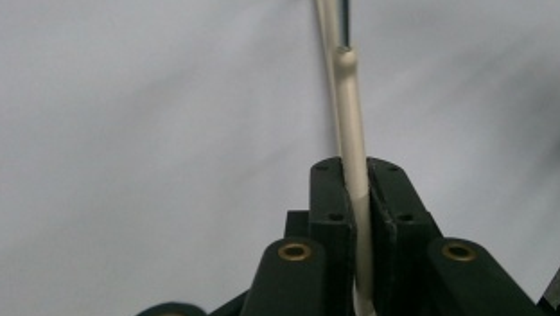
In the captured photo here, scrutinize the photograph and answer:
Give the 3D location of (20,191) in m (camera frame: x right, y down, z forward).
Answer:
(-0.112, 0.015, 0.179)

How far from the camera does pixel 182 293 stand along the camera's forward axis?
0.552 feet

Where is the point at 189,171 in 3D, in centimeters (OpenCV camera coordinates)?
(-4.5, 0.7, 19.9)

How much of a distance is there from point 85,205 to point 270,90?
0.117 m

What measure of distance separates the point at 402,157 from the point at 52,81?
196mm

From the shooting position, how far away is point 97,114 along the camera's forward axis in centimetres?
20.7

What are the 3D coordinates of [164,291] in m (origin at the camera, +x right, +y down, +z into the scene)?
(-0.049, 0.057, 0.168)

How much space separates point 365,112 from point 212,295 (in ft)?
0.470

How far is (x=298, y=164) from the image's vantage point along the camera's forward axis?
215 millimetres

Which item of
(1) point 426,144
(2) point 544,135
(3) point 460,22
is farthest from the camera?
(3) point 460,22

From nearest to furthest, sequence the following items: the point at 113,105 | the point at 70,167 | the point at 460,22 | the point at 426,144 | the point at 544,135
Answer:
the point at 70,167, the point at 113,105, the point at 426,144, the point at 544,135, the point at 460,22

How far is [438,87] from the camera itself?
27.3cm

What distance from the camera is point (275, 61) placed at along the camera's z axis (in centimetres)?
25.1

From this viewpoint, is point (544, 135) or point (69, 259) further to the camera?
point (544, 135)

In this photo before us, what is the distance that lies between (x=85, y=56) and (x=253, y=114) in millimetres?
96

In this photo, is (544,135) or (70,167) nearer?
(70,167)

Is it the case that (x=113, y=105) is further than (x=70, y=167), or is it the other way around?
(x=113, y=105)

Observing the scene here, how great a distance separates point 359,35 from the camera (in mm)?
283

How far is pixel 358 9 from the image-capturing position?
29.8 cm

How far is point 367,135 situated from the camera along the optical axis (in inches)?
9.30

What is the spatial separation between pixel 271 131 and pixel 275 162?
20mm

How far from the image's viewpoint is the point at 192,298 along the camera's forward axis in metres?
0.168

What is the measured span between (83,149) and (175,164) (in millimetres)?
42
